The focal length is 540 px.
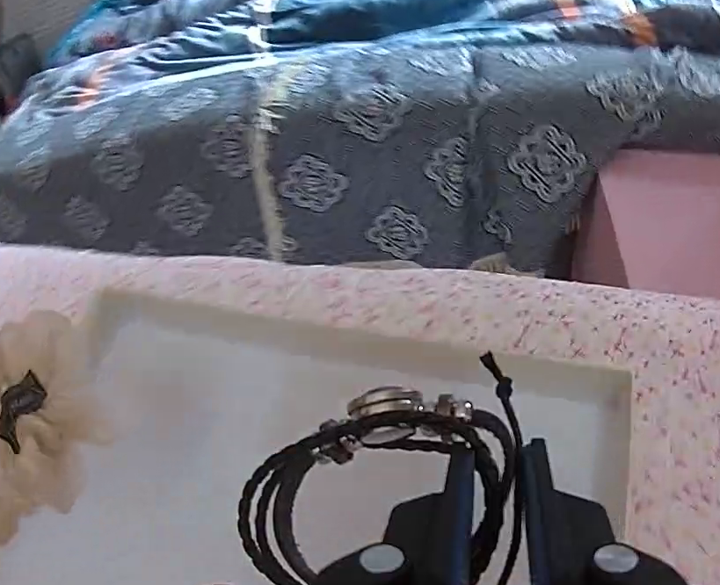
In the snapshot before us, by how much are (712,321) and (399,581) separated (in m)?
0.281

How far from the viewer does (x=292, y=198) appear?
0.661 metres

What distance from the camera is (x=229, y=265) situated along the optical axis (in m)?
0.377

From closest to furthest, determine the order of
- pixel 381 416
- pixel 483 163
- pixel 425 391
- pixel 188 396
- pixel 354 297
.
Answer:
pixel 381 416 → pixel 425 391 → pixel 188 396 → pixel 354 297 → pixel 483 163

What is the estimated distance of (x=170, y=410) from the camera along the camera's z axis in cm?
30.3

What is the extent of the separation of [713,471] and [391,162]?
478 mm

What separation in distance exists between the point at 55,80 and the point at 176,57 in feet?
1.765

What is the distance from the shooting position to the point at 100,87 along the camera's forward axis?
48.83 inches

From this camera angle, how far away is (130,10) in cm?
165.0

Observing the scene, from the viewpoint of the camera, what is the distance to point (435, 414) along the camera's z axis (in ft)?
0.419

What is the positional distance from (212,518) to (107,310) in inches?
6.47

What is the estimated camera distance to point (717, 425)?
229mm

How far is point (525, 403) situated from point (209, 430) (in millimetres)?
172

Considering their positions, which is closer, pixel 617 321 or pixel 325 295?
pixel 617 321

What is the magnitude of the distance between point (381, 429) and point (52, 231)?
802mm

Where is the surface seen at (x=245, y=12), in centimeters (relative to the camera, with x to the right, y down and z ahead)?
(-32.2, -68.9, 121.4)

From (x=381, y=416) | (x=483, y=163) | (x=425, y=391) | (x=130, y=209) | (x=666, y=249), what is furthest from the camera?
(x=130, y=209)

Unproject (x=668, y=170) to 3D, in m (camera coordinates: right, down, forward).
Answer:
(0.321, -0.135, 0.497)

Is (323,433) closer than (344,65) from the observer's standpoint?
Yes

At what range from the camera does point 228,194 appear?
26.31 inches

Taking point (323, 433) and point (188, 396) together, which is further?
point (188, 396)

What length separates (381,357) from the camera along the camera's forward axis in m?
0.284

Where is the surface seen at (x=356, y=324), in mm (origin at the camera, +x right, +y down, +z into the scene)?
(-2, 19, 320)
